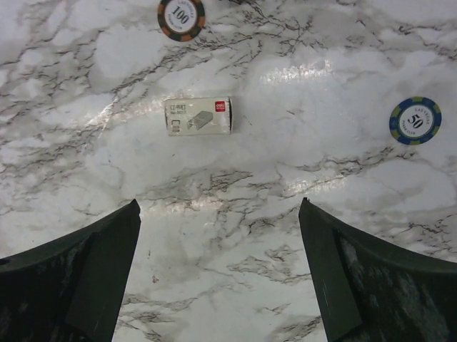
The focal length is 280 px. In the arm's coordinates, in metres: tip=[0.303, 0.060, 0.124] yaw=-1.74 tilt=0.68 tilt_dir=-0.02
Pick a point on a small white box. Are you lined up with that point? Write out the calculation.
Small white box: pixel (203, 115)
Spot straight below the gripper: (237, 169)
Error right in the picture ≈ -0.027 m
Error up in the picture ≈ 0.049 m
Picture right, in the arm's axes = (cos(yaw), sin(yaw)) = (cos(-1.74), sin(-1.74)) = (-0.168, -0.986)
Picture up, in the arm's axes = (-sin(yaw), cos(yaw)) = (0.986, -0.168)
Move = error right · picture right + error up · picture up = -0.027 · (-0.168, -0.986) + 0.049 · (0.986, -0.168) = (0.053, 0.018) m
Target = tip + move = (0.303, 0.060) + (0.053, 0.018) = (0.356, 0.078) m
Length of the move = √(0.053² + 0.018²) = 0.056 m
Lined up (within 0.02 m)? 0.056 ≥ 0.02, so no
